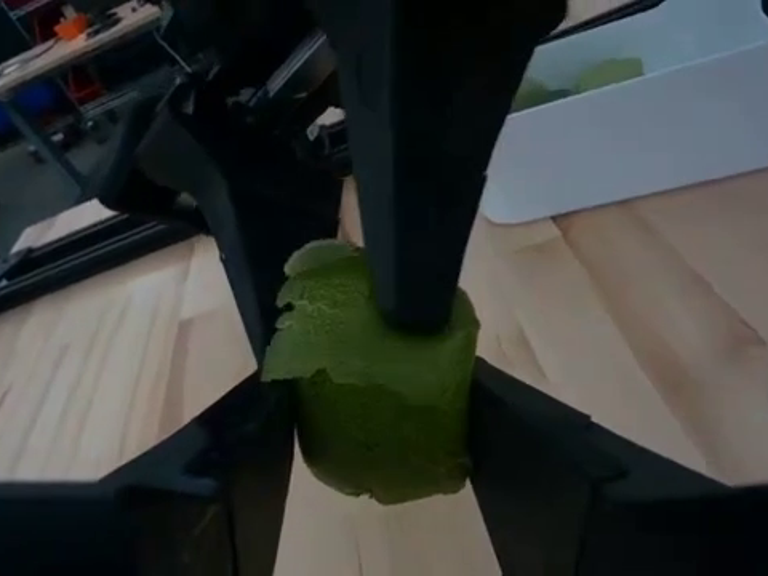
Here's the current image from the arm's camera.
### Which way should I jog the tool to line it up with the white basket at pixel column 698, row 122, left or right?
Right.

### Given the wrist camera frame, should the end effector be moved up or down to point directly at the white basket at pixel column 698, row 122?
Up.

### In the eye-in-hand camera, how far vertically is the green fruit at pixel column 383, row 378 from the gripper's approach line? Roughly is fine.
Up: 1 cm.

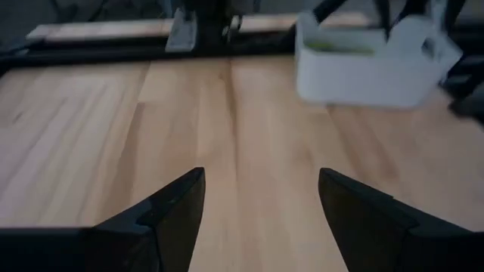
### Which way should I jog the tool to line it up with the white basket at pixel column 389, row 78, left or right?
Right.

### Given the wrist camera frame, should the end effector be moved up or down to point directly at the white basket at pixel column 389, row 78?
Up.

